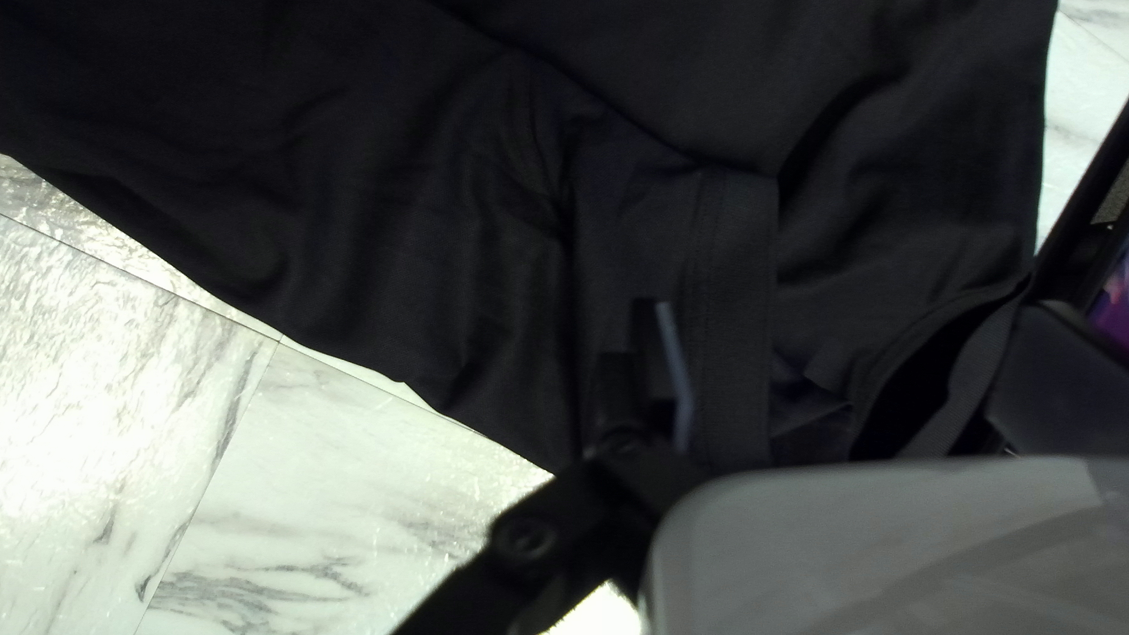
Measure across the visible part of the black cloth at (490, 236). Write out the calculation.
Physical span: about 37.3 cm
Endpoints: (133, 236), (1032, 236)
Span in pixels = 1032 - 133 = 899 px
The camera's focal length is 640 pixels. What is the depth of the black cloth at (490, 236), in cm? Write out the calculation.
Distance = focal length * physical span / span in pixels = 640 * 37.3 / 899 = 26.6 cm
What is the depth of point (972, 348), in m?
0.297
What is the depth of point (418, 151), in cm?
25.7
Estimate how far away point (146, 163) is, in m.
0.240
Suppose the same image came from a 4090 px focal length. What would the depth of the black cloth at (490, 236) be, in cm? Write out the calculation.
Distance = focal length * physical span / span in pixels = 4090 * 37.3 / 899 = 169.7 cm
